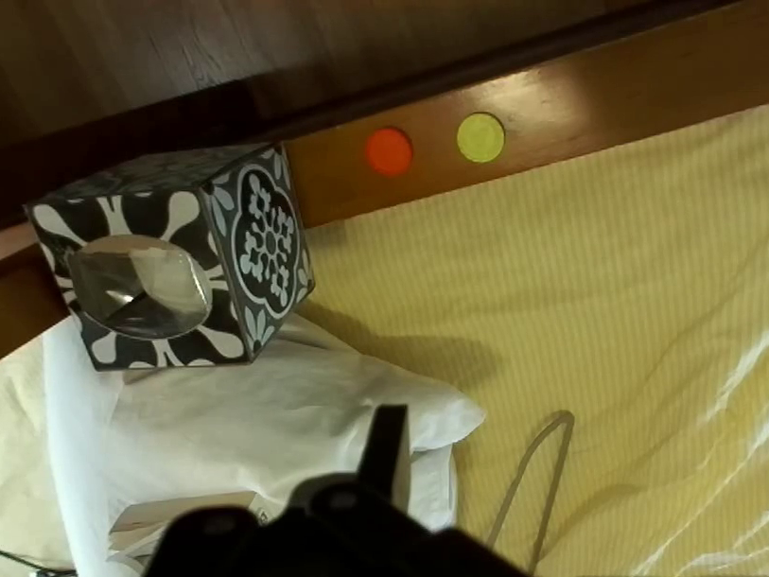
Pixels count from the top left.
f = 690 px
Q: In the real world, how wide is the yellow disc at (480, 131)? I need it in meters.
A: 0.034 m
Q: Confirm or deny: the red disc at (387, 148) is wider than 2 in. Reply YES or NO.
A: NO
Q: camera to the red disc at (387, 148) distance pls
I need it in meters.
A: 0.519 m
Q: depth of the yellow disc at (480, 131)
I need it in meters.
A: 0.504 m
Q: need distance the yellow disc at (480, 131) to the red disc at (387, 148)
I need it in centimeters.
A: 7.1 cm
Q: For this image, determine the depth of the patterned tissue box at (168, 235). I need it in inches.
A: 16.3 in
